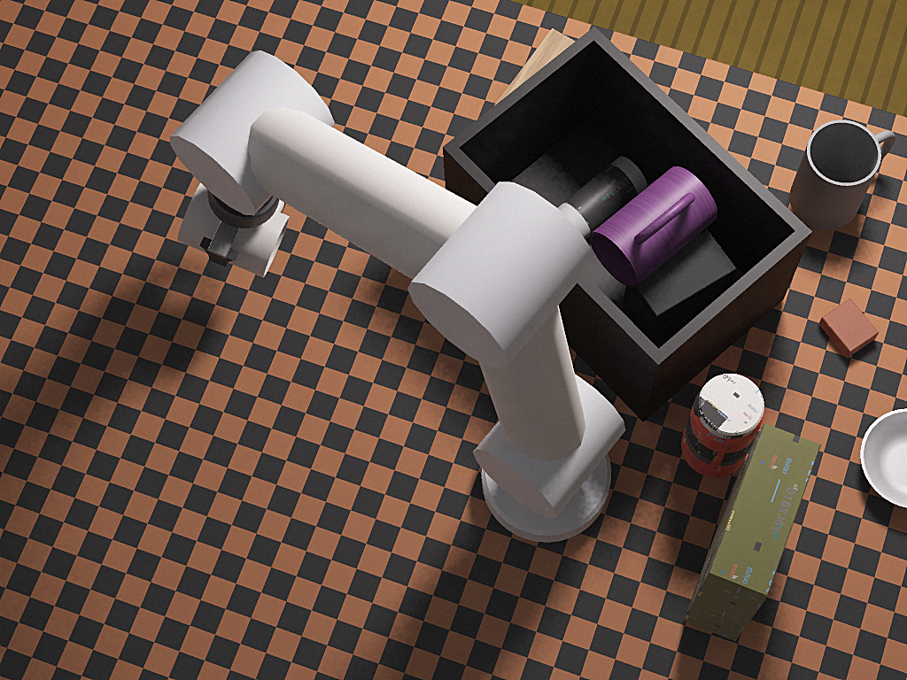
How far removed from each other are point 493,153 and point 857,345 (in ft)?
1.37

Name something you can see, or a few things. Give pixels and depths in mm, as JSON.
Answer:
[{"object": "bottle", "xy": [604, 196], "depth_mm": 1715}, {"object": "block", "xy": [848, 328], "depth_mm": 1686}]

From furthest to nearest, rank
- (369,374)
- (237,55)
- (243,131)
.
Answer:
(237,55), (369,374), (243,131)

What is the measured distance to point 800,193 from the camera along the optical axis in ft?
5.62

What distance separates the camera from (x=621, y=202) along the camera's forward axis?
5.657 ft

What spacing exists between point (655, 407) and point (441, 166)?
0.35m

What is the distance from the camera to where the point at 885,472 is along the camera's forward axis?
1.65 metres

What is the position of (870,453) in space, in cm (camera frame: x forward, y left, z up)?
(164.6, -41.3, -11.3)

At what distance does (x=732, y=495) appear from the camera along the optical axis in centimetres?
154.5

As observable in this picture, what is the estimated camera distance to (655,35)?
2.85m

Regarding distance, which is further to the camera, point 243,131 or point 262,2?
point 262,2

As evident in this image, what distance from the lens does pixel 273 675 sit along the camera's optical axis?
159.6 centimetres

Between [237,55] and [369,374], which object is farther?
[237,55]

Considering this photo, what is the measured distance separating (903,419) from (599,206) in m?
0.37

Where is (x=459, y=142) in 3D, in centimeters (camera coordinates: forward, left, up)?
(160.3, -0.6, 19.0)

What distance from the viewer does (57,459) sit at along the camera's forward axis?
1678 millimetres

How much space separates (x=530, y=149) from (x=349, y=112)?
21.2 cm

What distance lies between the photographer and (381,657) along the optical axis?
1.60 metres
